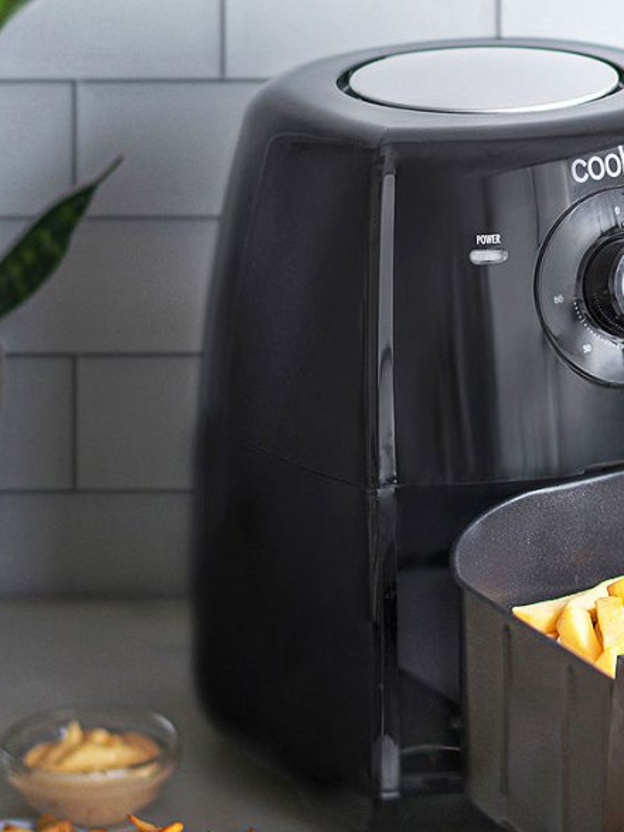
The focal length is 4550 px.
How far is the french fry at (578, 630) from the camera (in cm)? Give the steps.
Edge pixels: (573, 599), (573, 652)
True span ~ 2.2 cm
Apparent span = 652 - 599 = 53 px
Distance = focal length * true span / apparent span = 4550 * 2.2 / 53 = 188.9 cm
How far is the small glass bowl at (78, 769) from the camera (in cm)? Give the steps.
Edge pixels: (0, 759), (178, 763)
True span ~ 7.9 cm
Apparent span = sqrt((178 - 0)**2 + (763 - 759)**2) = 178 px
Distance = focal length * true span / apparent span = 4550 * 7.9 / 178 = 201.9 cm
